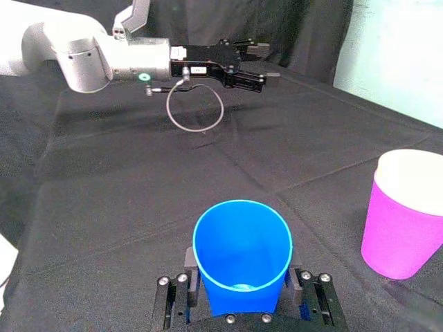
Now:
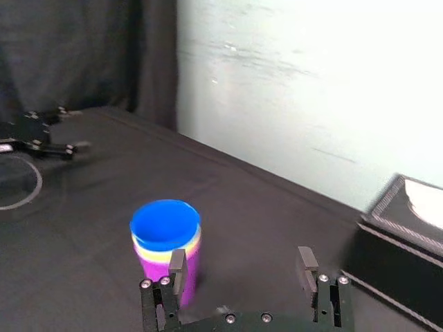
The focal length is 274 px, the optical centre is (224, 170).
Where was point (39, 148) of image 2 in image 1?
[233, 73]
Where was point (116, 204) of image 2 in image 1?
[290, 149]
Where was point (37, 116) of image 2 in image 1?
[229, 44]
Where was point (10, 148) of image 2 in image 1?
[205, 71]
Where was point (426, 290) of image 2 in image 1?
out of view
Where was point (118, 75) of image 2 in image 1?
[278, 27]
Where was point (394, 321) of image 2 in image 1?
out of view
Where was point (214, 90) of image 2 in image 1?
[386, 49]
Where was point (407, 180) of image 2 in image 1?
out of view
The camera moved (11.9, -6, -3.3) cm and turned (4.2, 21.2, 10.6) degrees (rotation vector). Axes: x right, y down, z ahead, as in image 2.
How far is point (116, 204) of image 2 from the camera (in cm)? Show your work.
Same point in image 1: (290, 149)
Lens distortion: small
Without the rotation = (290, 149) rotated by (-4.2, -21.2, -10.6) degrees = (185, 167)
Shift in x = 185 - 116 = 69 px
Pixels from centre = 185 - 224 = -39 px
Depth = (focal length * move right - pixels from centre * move ahead) / shift = (274 * 11.9 - (-39) * (-3.3)) / 69 = (3260.6 - 128.7) / 69 = 3131.9 / 69 = 45.4 cm
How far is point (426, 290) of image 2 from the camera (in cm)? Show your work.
Same point in image 1: out of view, so can't triangulate
Estimated depth ~ 26.0 cm
